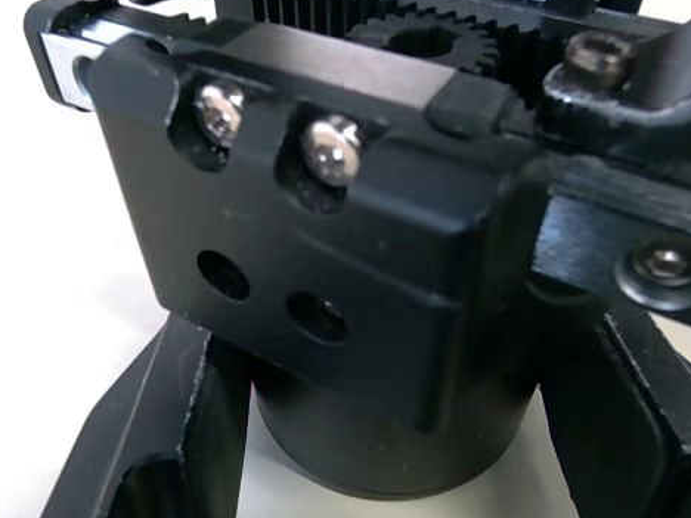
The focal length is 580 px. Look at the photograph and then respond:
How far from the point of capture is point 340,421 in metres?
0.07

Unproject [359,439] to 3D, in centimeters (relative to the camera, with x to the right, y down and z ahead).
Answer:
(0.2, 2.3, 7.6)

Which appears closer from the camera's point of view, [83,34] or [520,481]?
[83,34]

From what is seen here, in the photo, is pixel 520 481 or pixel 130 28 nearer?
pixel 130 28

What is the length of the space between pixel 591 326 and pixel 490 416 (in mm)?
18

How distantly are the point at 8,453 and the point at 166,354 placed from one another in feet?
0.14

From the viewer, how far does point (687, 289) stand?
50 millimetres

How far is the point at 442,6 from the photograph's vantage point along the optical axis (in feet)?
0.22

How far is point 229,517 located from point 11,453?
0.04 m

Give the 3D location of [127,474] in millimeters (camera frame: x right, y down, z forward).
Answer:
(-21, 21, 57)

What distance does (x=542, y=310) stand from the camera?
2.39 inches

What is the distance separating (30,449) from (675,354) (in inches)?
3.68

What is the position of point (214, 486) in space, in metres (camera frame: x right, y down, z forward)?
(-0.015, 0.026, 0.066)

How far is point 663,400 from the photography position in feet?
0.20

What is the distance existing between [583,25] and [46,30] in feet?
0.19

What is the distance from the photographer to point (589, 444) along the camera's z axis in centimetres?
7.1

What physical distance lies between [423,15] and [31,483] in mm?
87

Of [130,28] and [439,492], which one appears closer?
[130,28]

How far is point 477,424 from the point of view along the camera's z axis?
76 millimetres

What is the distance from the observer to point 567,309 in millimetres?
63

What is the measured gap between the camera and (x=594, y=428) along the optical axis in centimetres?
7.0
